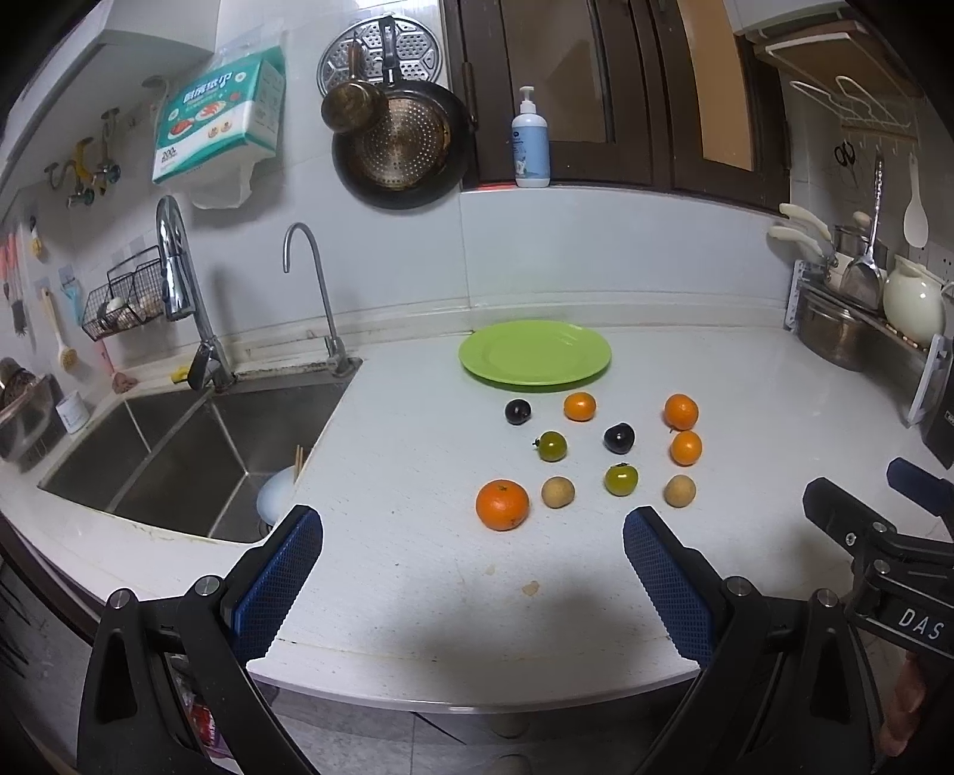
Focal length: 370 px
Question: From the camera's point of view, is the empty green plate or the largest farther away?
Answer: the empty green plate

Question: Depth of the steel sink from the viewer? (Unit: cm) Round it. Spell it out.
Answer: forty-nine centimetres

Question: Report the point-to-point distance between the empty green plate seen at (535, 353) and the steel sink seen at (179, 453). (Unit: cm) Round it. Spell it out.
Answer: sixty-four centimetres

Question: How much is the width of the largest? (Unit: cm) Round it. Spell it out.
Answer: four centimetres

